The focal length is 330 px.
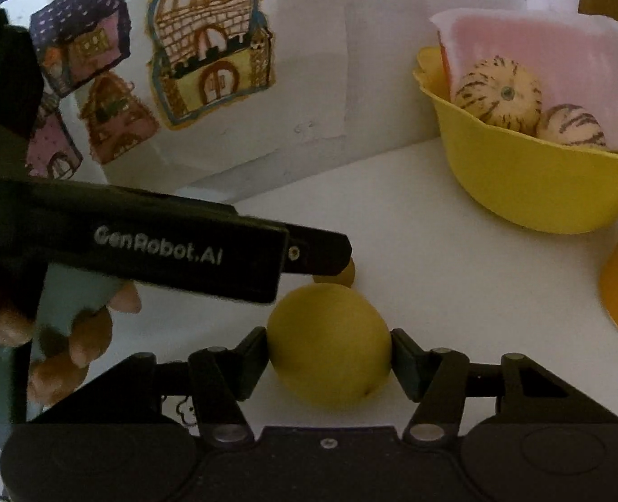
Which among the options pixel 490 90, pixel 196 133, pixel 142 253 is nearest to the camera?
pixel 142 253

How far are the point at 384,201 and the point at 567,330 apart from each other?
0.163 m

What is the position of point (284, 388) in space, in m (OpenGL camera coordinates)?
(-0.013, -0.072, -0.166)

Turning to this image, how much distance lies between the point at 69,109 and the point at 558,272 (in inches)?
13.27

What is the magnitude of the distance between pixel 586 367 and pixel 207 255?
0.690 ft

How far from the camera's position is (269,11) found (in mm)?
175

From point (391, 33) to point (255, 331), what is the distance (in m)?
0.238

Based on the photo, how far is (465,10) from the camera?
0.534ft

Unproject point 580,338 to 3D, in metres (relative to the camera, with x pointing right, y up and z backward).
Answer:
(0.168, -0.054, -0.153)

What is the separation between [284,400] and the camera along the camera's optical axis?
0.162 meters

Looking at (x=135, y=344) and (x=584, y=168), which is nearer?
(x=584, y=168)

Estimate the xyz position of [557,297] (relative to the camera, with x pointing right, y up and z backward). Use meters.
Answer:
(0.162, -0.030, -0.175)

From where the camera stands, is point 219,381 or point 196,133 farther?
point 196,133

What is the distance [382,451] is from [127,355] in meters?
0.191

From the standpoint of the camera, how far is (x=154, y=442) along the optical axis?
1.94 inches

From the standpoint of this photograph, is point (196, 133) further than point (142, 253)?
Yes

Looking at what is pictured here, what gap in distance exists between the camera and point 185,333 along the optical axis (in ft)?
0.637

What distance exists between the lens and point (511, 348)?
16.1 centimetres

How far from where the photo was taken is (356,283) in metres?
0.205

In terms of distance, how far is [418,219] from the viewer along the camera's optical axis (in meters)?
0.235

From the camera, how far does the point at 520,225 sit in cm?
21.8

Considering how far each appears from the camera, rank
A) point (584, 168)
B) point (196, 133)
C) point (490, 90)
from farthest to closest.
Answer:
point (196, 133) > point (490, 90) > point (584, 168)

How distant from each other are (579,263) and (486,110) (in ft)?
0.452
